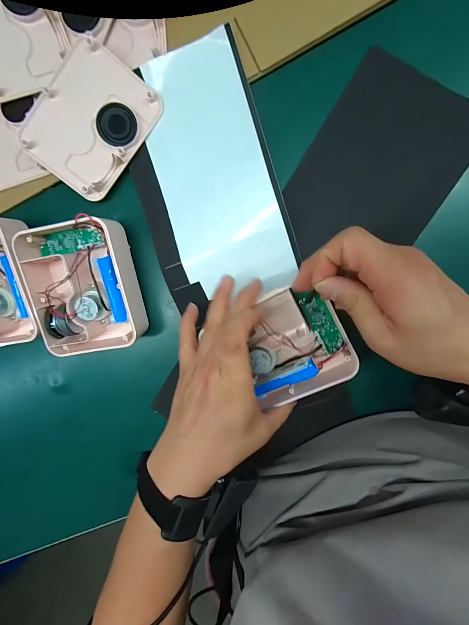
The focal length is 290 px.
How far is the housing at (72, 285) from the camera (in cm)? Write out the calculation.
Endpoints: (79, 214), (117, 349)
Real size ≈ 14.3 cm
Size in the image = √((117 − 79)² + (349 − 214)²) = 140 px
Distance from the camera = focal length × real size ÷ size in the image = 290 × 14.3 ÷ 140 = 29.6 cm
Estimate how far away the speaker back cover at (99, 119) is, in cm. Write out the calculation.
Endpoints: (126, 65), (50, 173)
Real size ≈ 13.3 cm
Size in the image = √((126 − 50)² + (173 − 65)²) = 132 px
Distance from the camera = focal length × real size ÷ size in the image = 290 × 13.3 ÷ 132 = 29.2 cm
